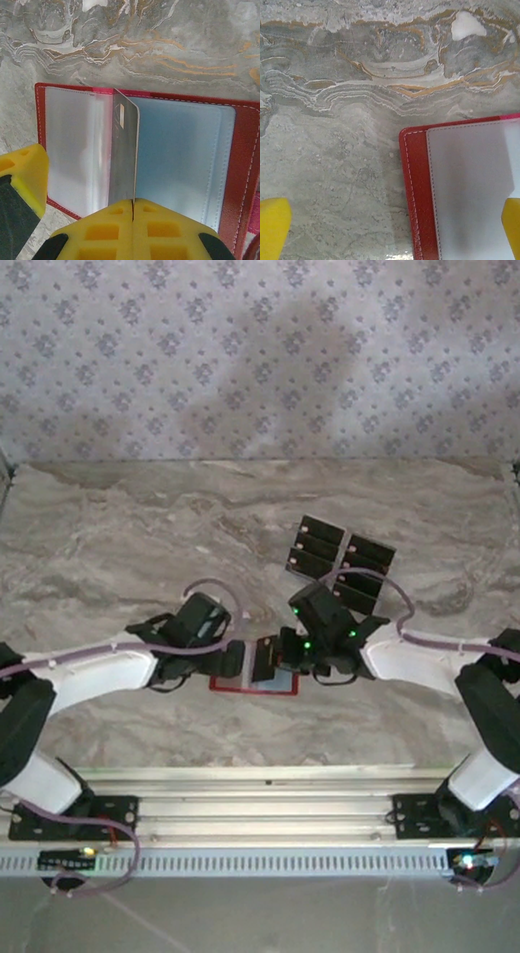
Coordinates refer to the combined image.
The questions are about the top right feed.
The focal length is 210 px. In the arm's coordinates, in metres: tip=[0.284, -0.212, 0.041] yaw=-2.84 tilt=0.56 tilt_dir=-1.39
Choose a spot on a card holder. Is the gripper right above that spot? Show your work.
Card holder: at (415, 179)
Where the gripper would land: (392, 198)
Gap right in the picture ≈ 0.012 m
Gap up in the picture ≈ 0.011 m
Picture right, in the arm's axes = (cos(yaw), sin(yaw)) = (cos(-2.84), sin(-2.84)) = (-0.955, -0.297)
Picture up, in the arm's axes = (-sin(yaw), cos(yaw)) = (0.297, -0.955)
Move = gap right * picture right + gap up * picture up = 0.012 * (-0.955, -0.297) + 0.011 * (0.297, -0.955) = (-0.008, -0.014) m
Target = tip + move = (0.284, -0.212) + (-0.008, -0.014) = (0.276, -0.226) m
Distance to move = sqrt((-0.008)^2 + (-0.014)^2) = 0.016 m
Lined up (within 0.02 m)? 0.016 < 0.02, so yes
